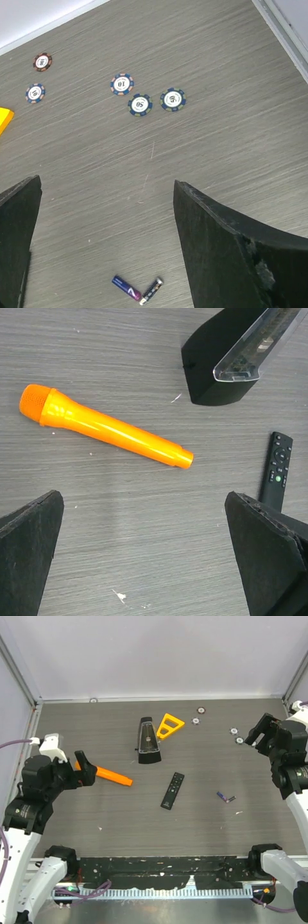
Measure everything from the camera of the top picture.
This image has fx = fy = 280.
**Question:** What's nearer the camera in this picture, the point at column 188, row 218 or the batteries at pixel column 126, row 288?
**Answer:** The point at column 188, row 218.

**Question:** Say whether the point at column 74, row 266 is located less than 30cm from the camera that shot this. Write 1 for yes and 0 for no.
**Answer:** 0

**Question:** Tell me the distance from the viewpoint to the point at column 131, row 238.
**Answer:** About 39.9cm.

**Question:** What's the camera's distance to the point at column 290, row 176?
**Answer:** About 39.6cm.

